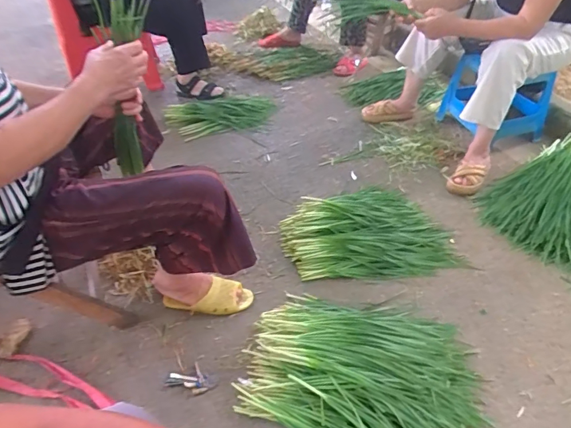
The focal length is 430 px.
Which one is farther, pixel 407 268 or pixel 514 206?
pixel 514 206

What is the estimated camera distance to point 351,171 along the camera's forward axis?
156.4 centimetres

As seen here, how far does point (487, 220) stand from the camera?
4.438 feet

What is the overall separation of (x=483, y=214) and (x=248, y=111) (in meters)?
1.042

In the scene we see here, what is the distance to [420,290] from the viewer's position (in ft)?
3.802

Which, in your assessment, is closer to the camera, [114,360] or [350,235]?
[114,360]

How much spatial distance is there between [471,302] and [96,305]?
951 millimetres

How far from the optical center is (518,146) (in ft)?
5.640

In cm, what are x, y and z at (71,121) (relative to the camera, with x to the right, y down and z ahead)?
(-35.7, -15.5, 72.1)

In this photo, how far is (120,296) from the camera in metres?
1.155

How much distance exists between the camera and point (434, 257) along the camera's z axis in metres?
1.251

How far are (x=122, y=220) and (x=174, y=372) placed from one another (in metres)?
0.412

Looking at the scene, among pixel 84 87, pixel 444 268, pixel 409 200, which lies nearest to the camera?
pixel 84 87

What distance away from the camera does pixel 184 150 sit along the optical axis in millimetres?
1671

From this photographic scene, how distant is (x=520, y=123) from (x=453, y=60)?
1.636 ft

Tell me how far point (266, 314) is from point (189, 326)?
0.663 feet

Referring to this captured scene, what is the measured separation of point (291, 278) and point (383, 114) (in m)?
0.934

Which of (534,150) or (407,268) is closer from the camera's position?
(407,268)

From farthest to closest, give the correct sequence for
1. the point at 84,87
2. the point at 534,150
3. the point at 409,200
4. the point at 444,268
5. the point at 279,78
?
the point at 279,78 > the point at 534,150 > the point at 409,200 > the point at 444,268 > the point at 84,87

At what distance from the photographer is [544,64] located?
1.366 metres

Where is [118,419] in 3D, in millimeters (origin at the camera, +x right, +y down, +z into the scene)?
(-153, 188, 392)

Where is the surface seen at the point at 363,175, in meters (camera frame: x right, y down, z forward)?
(0.286, -0.141, 1.556)

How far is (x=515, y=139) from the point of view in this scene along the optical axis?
1689 millimetres
